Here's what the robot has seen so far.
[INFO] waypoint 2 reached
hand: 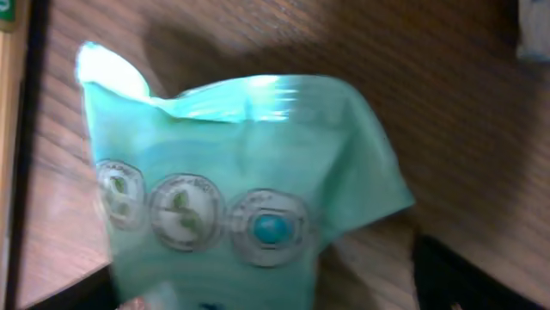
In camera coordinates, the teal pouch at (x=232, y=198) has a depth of 6.1 centimetres.
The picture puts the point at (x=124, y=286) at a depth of 6.3 centimetres.
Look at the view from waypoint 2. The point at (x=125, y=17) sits 8.4 centimetres from the camera.
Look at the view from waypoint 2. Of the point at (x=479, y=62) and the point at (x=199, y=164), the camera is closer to the point at (x=199, y=164).
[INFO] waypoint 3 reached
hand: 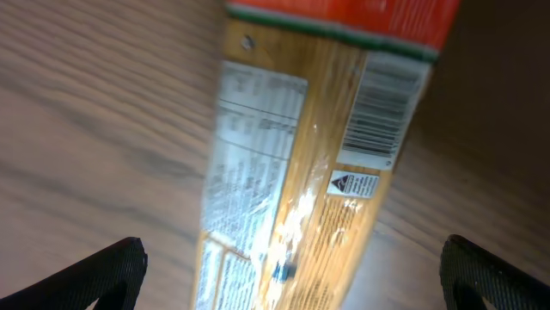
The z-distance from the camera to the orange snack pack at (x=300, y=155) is 11.5 centimetres.
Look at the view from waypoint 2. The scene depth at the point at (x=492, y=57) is 8.3 centimetres.
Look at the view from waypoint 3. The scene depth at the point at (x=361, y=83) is 10.6 centimetres.
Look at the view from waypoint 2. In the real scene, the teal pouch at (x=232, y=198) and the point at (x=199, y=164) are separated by 1.1 centimetres, point to point.
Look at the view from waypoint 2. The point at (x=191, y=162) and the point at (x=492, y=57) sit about 9.1 centimetres from each other.
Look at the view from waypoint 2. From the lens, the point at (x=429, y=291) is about 8.3 centimetres away.
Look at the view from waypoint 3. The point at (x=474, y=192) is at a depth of 14.0 centimetres.
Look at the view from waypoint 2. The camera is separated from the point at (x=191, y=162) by 6.3 centimetres.
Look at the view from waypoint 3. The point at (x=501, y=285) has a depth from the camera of 6.6 centimetres.
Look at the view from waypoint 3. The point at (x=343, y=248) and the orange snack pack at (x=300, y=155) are 5.2 centimetres apart.
